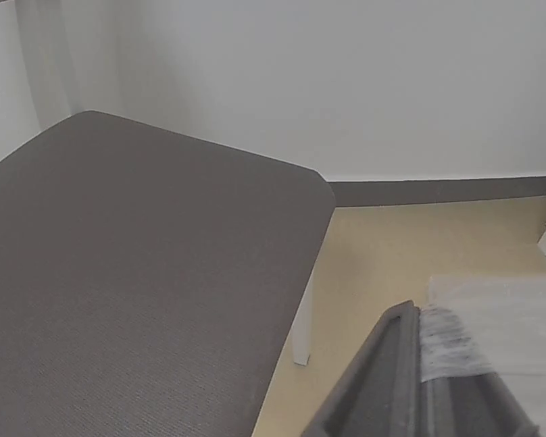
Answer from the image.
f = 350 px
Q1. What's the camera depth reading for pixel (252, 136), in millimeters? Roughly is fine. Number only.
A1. 812

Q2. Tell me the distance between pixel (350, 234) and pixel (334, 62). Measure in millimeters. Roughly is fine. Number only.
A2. 432

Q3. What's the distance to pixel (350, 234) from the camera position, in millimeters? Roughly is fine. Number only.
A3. 896

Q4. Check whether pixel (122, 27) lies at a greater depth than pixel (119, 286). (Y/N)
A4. Y.

